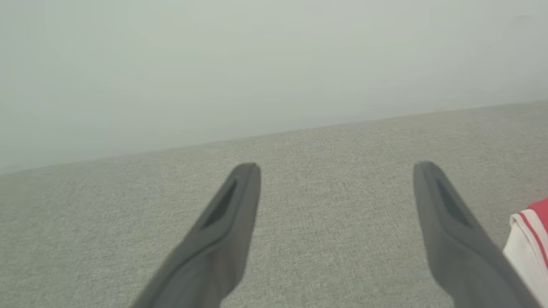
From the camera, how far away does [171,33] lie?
1.893ft

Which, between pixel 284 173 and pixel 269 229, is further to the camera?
pixel 284 173

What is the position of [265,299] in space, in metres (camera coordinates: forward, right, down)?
(0.241, -0.005, 0.089)

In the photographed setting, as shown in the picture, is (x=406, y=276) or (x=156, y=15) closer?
(x=406, y=276)

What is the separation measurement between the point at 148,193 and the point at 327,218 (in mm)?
168

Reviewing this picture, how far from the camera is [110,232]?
12.83 inches

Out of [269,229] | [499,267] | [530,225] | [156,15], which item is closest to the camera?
[499,267]

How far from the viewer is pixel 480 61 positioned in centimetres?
62.3

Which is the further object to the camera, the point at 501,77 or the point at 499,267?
the point at 501,77

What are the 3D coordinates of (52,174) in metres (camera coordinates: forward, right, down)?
(0.450, -0.229, 0.021)

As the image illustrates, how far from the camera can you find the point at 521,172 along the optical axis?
1.018ft

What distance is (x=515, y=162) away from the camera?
1.066 ft

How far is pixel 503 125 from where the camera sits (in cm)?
39.5

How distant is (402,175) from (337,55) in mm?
325

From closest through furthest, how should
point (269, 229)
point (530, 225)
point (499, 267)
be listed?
point (499, 267) → point (530, 225) → point (269, 229)

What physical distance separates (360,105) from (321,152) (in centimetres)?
28.5

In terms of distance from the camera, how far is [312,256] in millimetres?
265

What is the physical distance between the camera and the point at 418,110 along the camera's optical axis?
25.99 inches

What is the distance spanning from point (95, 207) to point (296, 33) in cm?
36.7

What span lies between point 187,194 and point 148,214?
0.036 meters

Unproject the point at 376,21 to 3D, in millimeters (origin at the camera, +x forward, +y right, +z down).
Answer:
(582, 156, -207)

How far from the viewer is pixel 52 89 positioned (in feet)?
1.992

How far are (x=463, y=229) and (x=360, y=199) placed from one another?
0.792 ft
